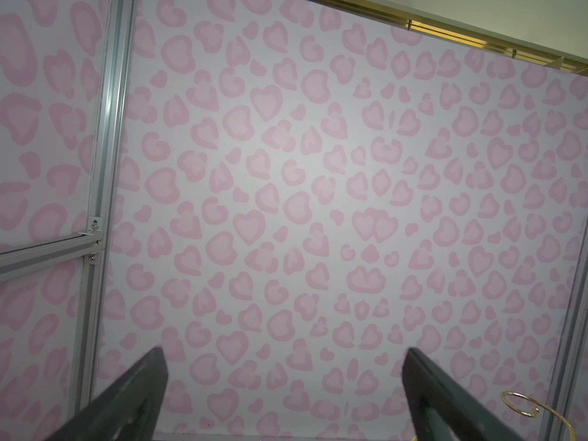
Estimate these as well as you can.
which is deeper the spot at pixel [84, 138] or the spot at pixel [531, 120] The spot at pixel [531, 120]
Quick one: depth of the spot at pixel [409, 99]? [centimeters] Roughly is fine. Approx. 61 cm
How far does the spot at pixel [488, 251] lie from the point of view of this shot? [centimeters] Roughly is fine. Approx. 67 cm
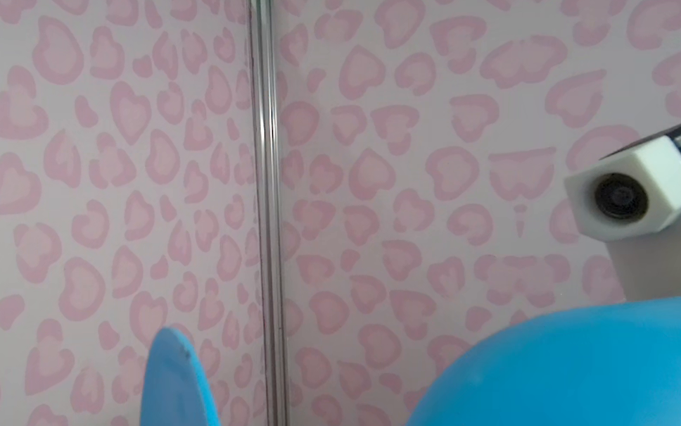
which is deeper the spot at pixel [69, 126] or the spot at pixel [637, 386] The spot at pixel [69, 126]
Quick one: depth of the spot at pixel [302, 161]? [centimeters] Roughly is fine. Approx. 87 cm
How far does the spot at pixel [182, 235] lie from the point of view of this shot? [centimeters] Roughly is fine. Approx. 68 cm
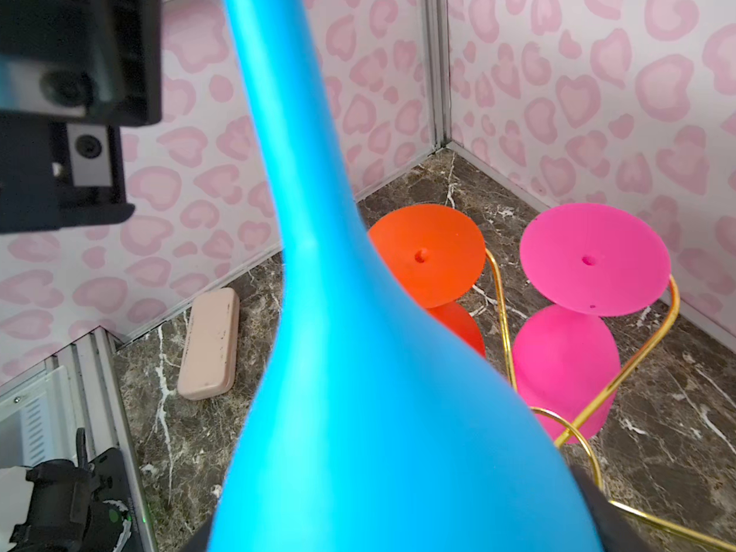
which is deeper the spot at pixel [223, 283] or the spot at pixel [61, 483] The spot at pixel [223, 283]
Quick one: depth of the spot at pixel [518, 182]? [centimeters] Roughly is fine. Approx. 73 cm
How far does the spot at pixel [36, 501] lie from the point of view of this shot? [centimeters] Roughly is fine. Approx. 41 cm
